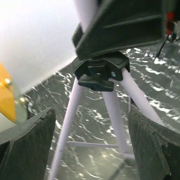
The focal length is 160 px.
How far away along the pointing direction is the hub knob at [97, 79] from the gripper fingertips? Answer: For the fingertips to be even with the hub knob at [97, 79], the arm must advance 2.9 centimeters.
